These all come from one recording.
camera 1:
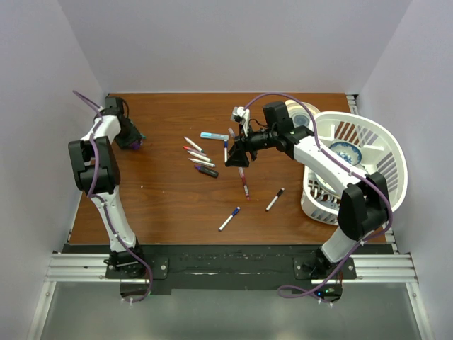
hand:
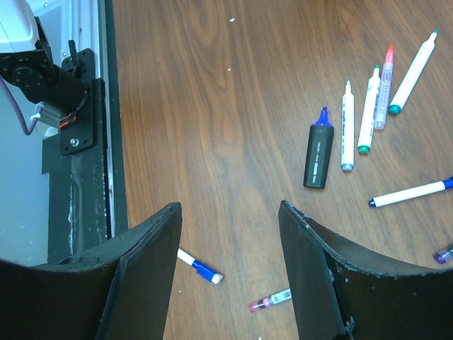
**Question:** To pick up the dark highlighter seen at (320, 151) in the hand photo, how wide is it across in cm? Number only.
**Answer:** 2.7

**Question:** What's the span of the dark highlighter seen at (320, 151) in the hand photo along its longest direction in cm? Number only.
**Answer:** 10.0

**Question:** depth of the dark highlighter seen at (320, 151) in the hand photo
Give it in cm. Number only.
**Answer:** 31.9

